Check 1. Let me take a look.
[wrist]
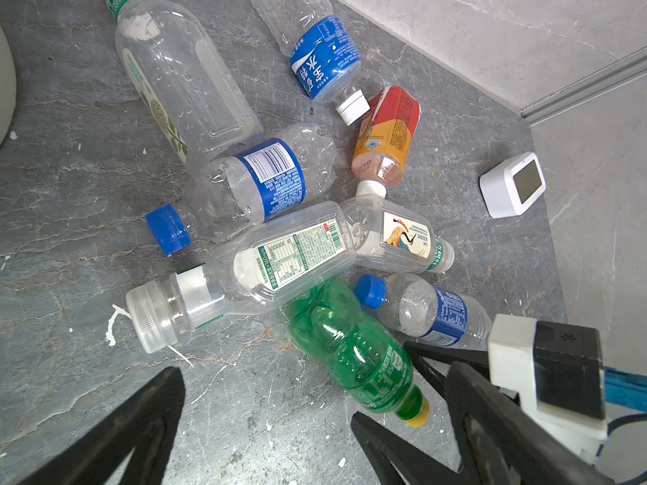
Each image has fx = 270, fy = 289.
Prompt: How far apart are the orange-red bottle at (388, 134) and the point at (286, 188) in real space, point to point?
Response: About 0.138 meters.

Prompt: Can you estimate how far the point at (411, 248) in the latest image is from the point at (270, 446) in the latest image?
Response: About 0.201 meters.

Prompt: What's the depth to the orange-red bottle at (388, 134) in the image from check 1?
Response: About 0.282 meters.

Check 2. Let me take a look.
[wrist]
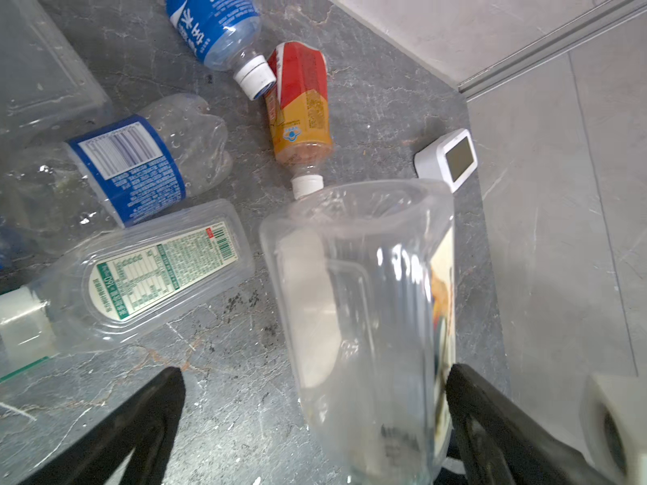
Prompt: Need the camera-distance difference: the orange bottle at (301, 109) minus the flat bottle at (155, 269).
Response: About 0.089 meters.

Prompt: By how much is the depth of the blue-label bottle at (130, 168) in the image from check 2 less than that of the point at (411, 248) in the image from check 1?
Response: 0.112 meters.

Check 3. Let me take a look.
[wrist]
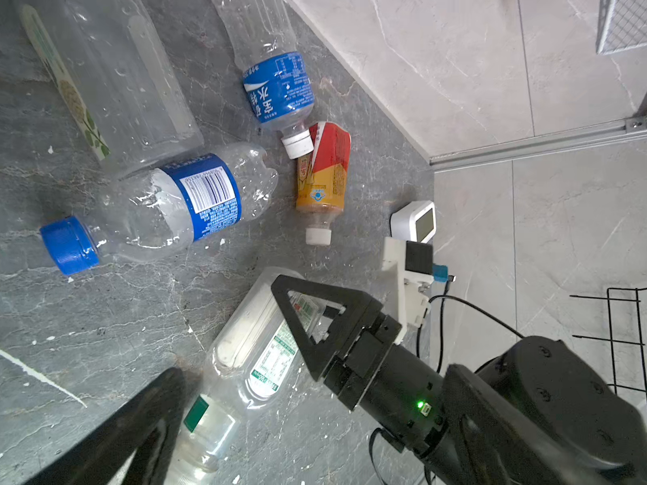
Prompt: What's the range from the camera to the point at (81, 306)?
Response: About 0.181 meters.

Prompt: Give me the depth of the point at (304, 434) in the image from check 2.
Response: About 0.267 meters.

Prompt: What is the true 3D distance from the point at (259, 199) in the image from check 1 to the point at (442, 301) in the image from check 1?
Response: About 0.207 meters.

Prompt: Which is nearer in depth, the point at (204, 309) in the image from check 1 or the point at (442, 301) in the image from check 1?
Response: The point at (204, 309) in the image from check 1.

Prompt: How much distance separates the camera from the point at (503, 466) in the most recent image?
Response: About 0.071 meters.

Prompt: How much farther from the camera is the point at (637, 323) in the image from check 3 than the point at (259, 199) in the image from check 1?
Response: 0.348 meters.

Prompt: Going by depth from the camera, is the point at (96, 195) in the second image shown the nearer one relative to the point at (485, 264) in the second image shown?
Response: Yep.

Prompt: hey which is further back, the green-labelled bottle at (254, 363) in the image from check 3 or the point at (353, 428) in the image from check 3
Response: The point at (353, 428) in the image from check 3.

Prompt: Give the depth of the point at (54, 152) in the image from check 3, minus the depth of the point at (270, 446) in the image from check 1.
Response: -0.059 meters.

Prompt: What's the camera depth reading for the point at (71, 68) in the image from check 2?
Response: About 0.140 meters.

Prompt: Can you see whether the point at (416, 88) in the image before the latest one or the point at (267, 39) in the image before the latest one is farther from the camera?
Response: The point at (416, 88) in the image before the latest one.

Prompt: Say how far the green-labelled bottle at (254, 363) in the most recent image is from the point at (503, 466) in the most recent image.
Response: About 0.206 meters.

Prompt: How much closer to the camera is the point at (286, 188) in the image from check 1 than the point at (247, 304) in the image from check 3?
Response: 0.054 meters.

